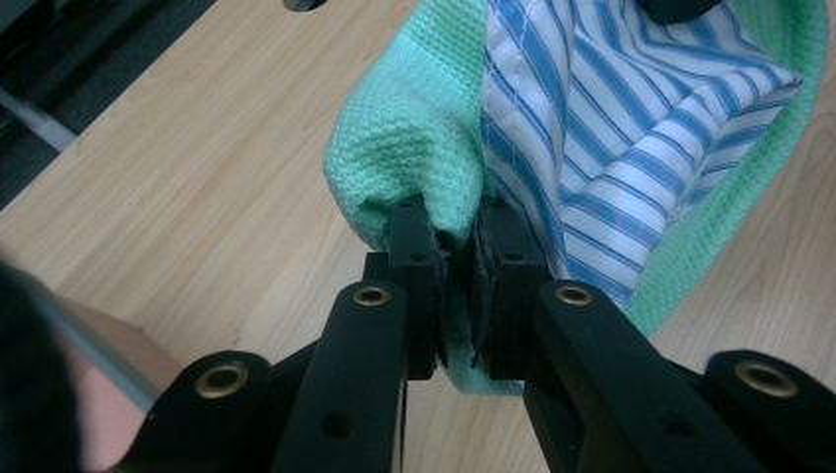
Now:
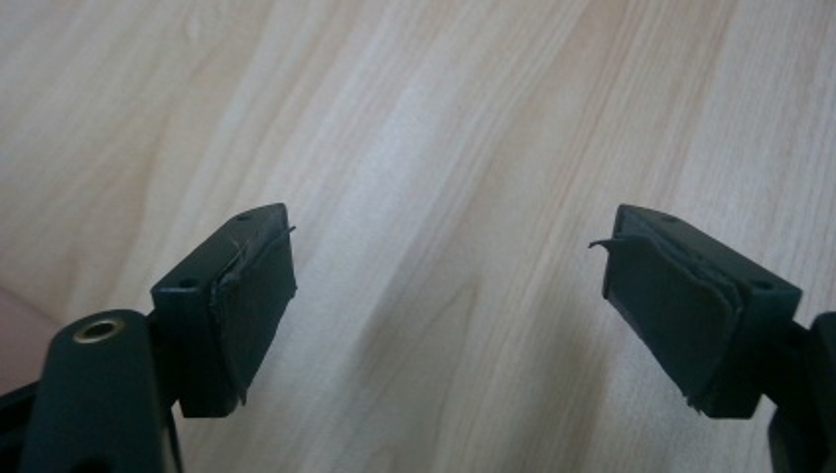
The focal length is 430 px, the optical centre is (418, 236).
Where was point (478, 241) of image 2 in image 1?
out of view
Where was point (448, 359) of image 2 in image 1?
out of view
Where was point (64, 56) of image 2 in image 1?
[323, 277]
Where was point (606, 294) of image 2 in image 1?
on the gripper
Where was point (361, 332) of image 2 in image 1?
out of view
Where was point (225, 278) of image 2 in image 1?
on the gripper
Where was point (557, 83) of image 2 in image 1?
hidden
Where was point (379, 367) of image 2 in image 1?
out of view
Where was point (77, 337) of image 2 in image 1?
on the gripper
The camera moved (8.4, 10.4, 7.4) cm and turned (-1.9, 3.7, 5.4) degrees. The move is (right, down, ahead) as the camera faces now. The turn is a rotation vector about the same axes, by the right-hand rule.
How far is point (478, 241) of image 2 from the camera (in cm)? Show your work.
In image 1: out of view, so can't triangulate
Estimated depth ≈ 13.0 cm
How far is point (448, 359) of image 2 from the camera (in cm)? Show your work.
In image 1: out of view, so can't triangulate
Estimated depth ≈ 11.9 cm
